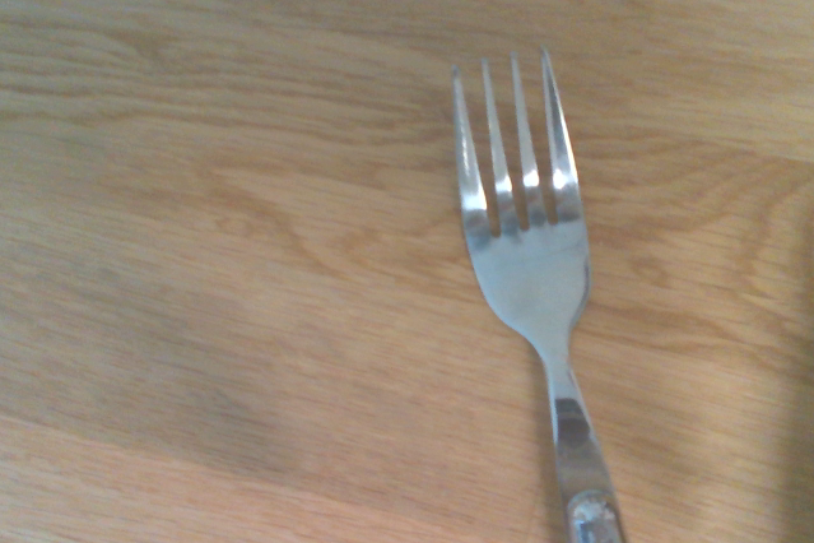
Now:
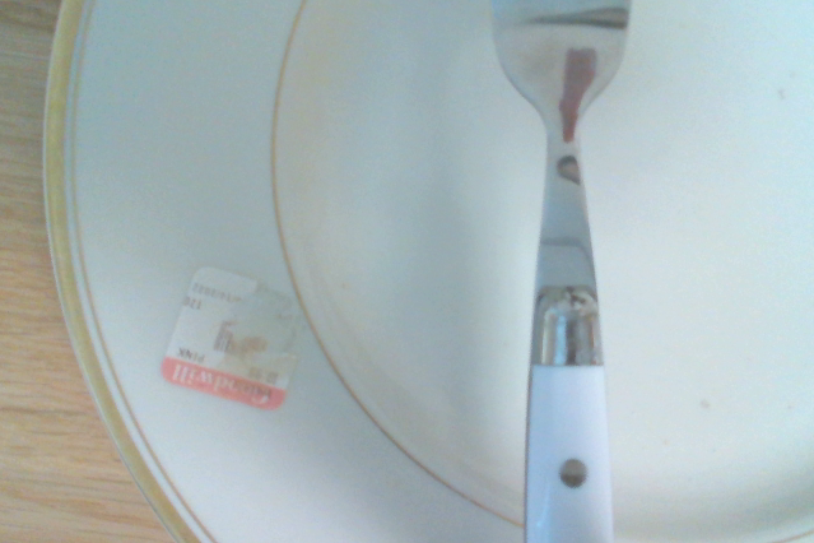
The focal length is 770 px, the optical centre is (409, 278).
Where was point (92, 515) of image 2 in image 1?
out of view
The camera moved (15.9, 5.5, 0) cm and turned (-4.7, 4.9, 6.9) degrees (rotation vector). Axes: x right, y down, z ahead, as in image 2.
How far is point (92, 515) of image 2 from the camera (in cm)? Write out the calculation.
In image 1: out of view, so can't triangulate
Depth by eye ≈ 18.3 cm
